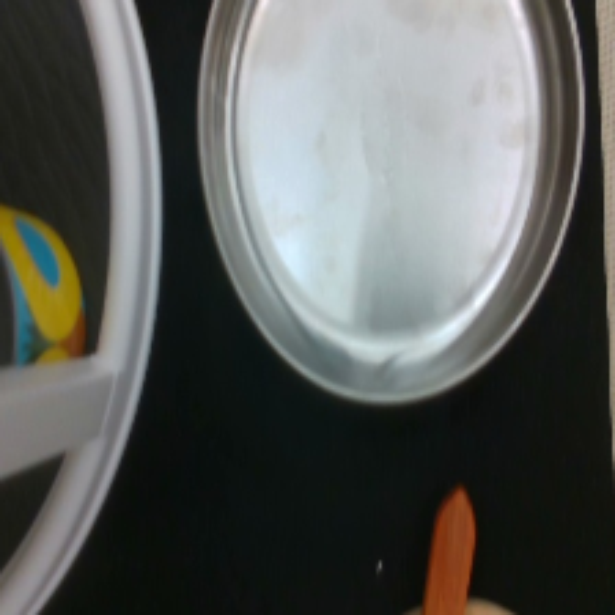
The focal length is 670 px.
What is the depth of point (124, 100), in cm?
27.1
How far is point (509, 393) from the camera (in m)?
0.299
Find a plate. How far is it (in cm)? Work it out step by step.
Pixel: (393, 185)
Endpoints: (207, 203), (572, 203)
Size in pixels = 572 - 207 = 365 px
Physical size ≈ 15.8 cm
Distance from the camera = focal length * physical size / size in pixels = 670 * 15.8 / 365 = 29.0 cm
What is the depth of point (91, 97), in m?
0.293
